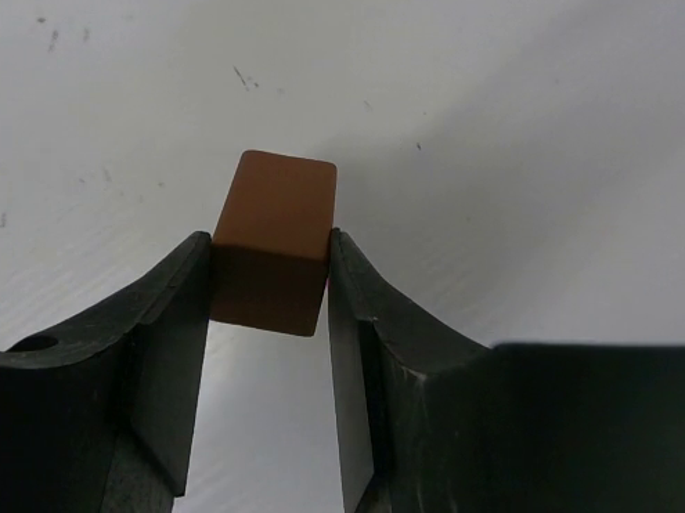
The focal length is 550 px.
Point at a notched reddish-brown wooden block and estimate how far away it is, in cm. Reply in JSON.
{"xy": [270, 244], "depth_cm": 14.1}
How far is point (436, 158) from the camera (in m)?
0.228
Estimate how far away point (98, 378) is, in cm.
6.2
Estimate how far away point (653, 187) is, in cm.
22.5
